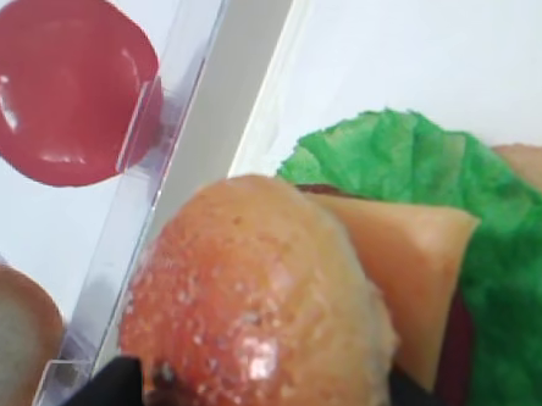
Approaching the cheese to sweep it apart from the lettuce: come at it from the right or left, in camera terms?
right
Which answer, right or left, is the mistaken side of the gripper where the lettuce sits in the camera view?
left
To drag the cheese toward the middle of the image, which side of it do you hold, left or right?
left
